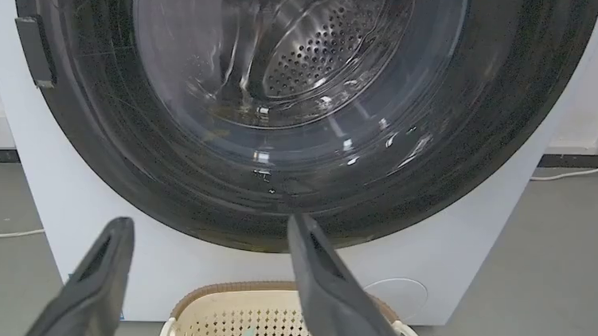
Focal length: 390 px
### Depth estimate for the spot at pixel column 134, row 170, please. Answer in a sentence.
The spot at pixel column 134, row 170 appears at a camera distance of 39.1 cm.

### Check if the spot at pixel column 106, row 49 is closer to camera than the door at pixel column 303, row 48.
Yes

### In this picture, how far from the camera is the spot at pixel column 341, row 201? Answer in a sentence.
Measured from the camera, the spot at pixel column 341, row 201 is 44.0 cm away.

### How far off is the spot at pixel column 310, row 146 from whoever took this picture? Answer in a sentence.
Along the camera's viewing axis, the spot at pixel column 310, row 146 is 47.6 cm out.

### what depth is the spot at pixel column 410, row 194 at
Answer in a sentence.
From the viewpoint of this photo, the spot at pixel column 410, row 194 is 44.1 cm away.

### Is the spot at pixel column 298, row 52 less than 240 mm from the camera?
No

